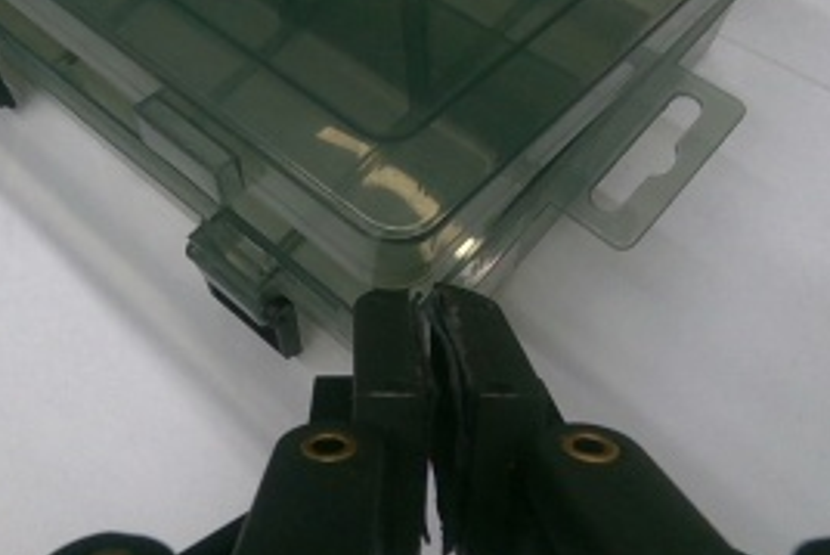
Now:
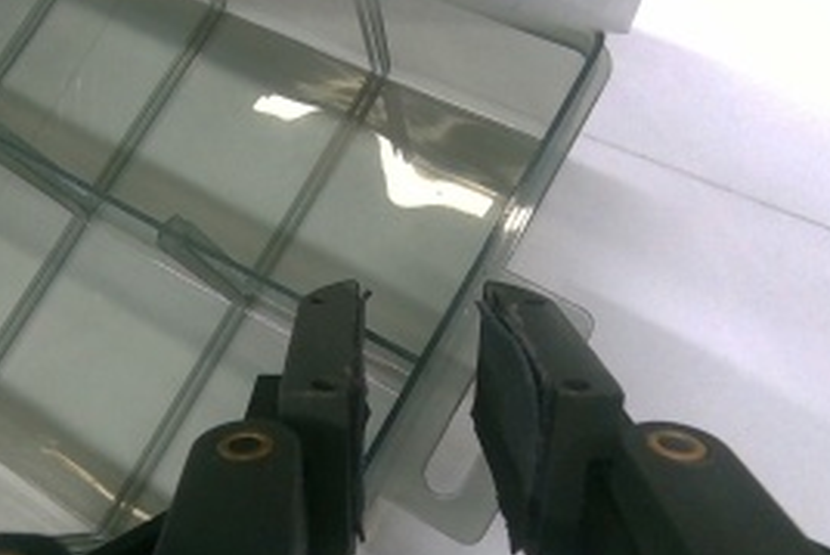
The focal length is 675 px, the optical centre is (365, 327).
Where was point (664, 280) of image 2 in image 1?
[779, 153]
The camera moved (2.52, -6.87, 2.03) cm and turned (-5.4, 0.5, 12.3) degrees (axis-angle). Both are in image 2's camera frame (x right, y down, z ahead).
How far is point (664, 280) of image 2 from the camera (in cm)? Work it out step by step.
Match in image 1: (779, 153)
Lens distortion: small
Without the rotation = (779, 153) rotated by (5.4, -0.5, -12.3) degrees = (731, -3)
Shift in y = -3 - 280 = -283 px
Pixels from centre = -3 - 327 = -330 px
Depth = (focal length * move down - pixels from centre * move ahead) / shift = (675 * (-6.87) - (-330) * 2.03) / (-283) = (-4637.25 - (-669.9)) / (-283) = -3967.35 / (-283) = 14.0 cm
